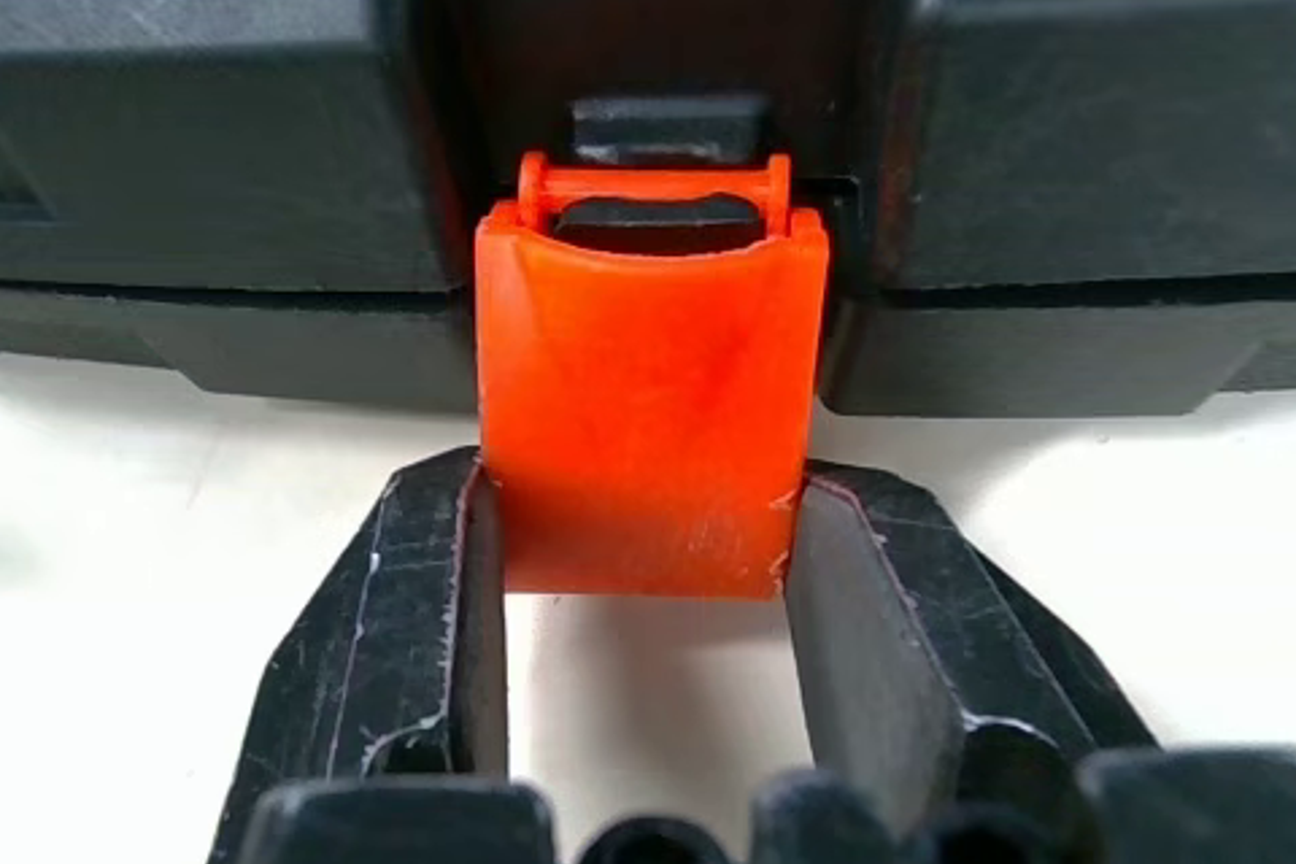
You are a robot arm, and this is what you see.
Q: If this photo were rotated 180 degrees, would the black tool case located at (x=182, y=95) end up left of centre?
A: No
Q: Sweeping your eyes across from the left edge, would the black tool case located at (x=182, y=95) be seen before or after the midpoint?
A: Before
